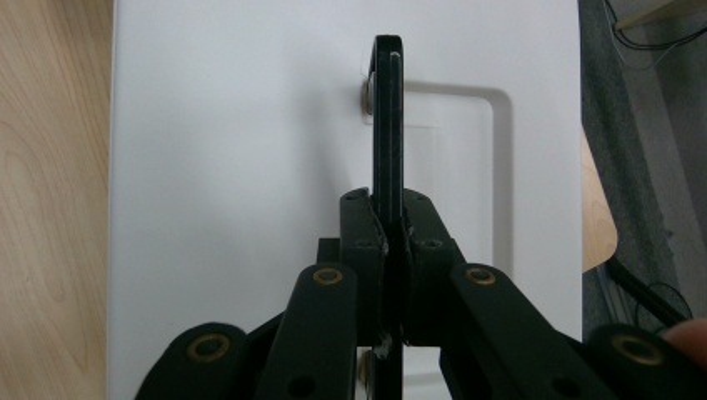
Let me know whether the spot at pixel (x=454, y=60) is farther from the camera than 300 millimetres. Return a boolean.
False
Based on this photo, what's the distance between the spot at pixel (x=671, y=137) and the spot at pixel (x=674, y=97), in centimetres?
About 15.2 centimetres
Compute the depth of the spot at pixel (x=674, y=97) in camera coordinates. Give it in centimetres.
About 132.2 centimetres
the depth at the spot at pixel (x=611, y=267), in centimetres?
About 116.0 centimetres
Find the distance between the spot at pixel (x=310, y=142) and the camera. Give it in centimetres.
About 17.9 centimetres
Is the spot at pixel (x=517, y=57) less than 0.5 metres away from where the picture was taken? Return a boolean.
True
